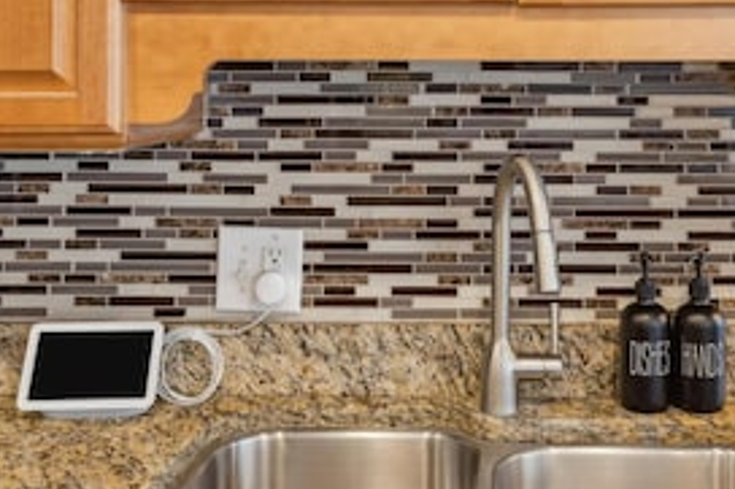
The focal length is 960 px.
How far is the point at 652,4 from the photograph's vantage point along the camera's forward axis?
1.09 meters

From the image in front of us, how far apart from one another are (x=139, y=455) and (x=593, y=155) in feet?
2.42

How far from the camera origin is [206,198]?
1.50 metres

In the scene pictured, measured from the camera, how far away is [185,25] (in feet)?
3.87

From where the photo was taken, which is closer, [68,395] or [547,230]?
[547,230]

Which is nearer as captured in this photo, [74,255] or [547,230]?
[547,230]

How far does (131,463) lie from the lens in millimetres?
1274

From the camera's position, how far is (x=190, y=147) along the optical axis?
1.49 meters

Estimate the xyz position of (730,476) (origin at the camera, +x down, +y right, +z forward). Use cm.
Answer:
(31, 49, 128)

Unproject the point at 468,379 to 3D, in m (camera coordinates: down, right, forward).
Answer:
(0.20, 0.16, 1.47)

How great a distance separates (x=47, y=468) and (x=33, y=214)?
437 mm

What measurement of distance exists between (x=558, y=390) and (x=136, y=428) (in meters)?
0.59

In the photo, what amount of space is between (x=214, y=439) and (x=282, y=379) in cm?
15

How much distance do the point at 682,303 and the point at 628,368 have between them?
139 mm

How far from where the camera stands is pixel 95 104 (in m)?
1.19

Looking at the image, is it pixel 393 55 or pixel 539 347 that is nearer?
pixel 393 55

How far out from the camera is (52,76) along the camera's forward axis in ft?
3.92

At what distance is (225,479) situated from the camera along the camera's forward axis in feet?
4.57

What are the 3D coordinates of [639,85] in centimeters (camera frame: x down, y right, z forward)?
(-24, 41, 139)

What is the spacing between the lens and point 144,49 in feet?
3.90

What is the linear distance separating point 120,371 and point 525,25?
0.76m
